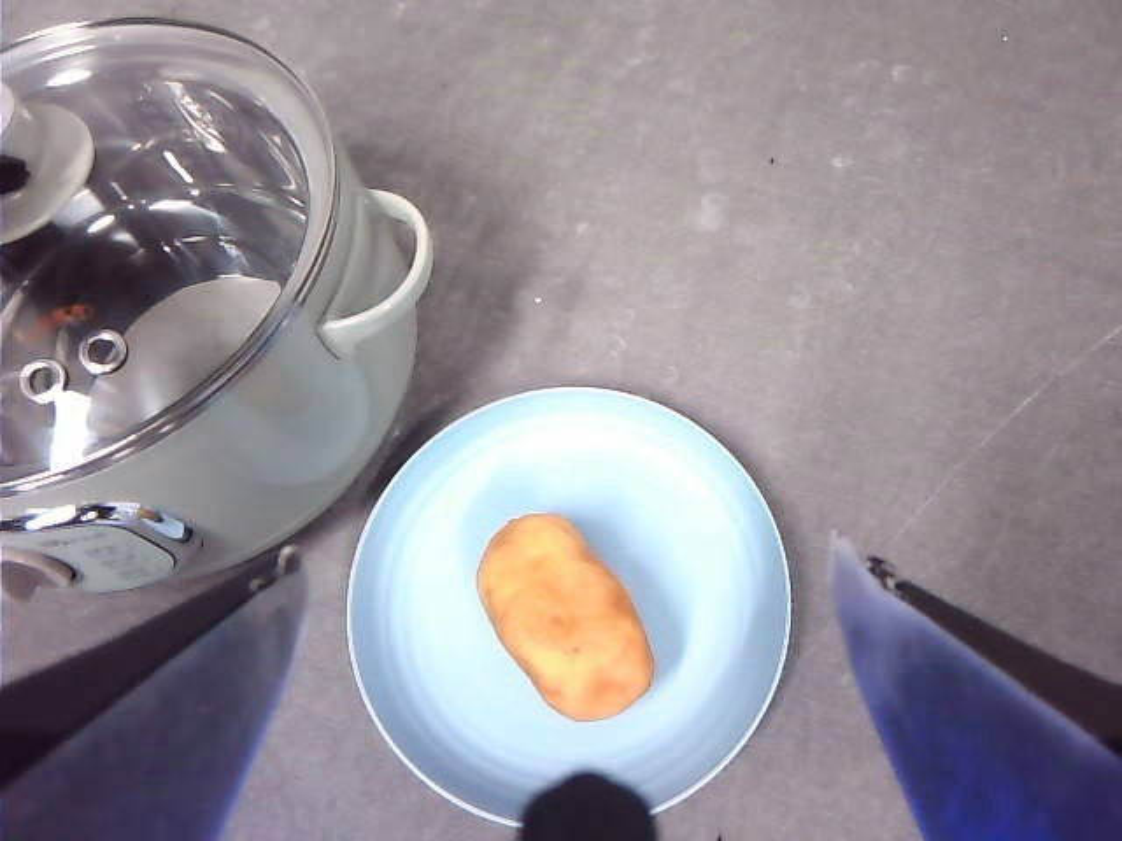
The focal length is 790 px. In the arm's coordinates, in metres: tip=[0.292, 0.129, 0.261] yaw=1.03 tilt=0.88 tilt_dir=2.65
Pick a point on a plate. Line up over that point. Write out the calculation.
Plate: pixel (702, 508)
Spot straight below the gripper: (603, 749)
Gap right in the picture ≈ 0.049 m
Gap up in the picture ≈ 0.107 m
Picture right, in the arm's axes = (cos(yaw), sin(yaw)) = (cos(1.03), sin(1.03)) = (0.515, 0.857)
Picture up, in the arm's axes = (-sin(yaw), cos(yaw)) = (-0.857, 0.515)
Move = gap right × picture right + gap up × picture up = 0.049 × (0.515, 0.857) + 0.107 × (-0.857, 0.515) = (-0.066, 0.097) m
Goal = tip + move = (0.292, 0.129) + (-0.066, 0.097) = (0.226, 0.226) m
Distance to move = √((-0.066)² + 0.097²) = 0.117 m
Lined up before moving (within 0.02 m)? 0.117 ≥ 0.02, so no
